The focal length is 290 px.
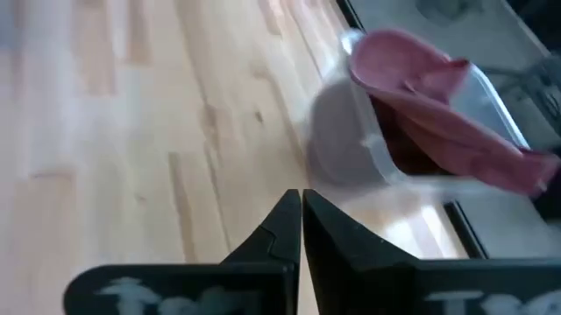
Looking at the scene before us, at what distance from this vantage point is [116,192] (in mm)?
282

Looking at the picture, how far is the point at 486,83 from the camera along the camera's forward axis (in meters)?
0.392

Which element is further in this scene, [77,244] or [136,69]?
[136,69]

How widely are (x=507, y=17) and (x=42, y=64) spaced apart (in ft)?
17.198

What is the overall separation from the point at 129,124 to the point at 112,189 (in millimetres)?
78

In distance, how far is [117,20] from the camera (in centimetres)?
37.7

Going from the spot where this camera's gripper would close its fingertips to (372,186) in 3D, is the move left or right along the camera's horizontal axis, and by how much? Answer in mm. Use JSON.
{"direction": "right", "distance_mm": 79}

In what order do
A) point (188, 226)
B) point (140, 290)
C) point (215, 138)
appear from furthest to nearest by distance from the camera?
1. point (215, 138)
2. point (188, 226)
3. point (140, 290)

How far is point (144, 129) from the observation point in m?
0.323

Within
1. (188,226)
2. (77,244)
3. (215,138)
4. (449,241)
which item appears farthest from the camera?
(449,241)

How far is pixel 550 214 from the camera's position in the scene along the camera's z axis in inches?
78.74

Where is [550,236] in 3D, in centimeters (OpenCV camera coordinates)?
(192.7, 57.0, 199.3)

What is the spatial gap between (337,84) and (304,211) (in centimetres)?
24.4

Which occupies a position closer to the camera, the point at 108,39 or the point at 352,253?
the point at 352,253

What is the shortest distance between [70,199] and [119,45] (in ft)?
0.676

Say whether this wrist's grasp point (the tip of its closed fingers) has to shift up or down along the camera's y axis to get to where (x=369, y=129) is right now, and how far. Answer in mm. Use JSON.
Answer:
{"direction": "up", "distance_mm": 42}

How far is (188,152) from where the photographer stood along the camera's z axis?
332 millimetres

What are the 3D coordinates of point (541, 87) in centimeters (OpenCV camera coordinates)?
(222.8, -57.8, 238.6)

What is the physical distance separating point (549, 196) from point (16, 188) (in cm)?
275.7

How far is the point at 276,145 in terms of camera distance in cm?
38.6

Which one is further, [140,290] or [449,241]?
[449,241]

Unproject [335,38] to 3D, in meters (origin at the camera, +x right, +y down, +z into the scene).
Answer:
(0.113, -0.234, 0.562)

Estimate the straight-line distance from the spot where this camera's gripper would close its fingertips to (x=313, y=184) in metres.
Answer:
0.269

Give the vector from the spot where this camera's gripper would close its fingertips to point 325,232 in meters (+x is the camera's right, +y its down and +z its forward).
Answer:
(0.002, 0.002, -0.034)

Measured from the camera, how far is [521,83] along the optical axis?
8.214 feet

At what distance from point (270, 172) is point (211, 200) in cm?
8.4

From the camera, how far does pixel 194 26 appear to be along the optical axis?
16.78 inches
